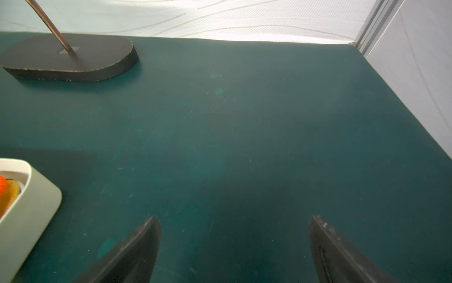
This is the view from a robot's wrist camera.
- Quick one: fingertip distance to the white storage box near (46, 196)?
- The gap is 17.8 centimeters.
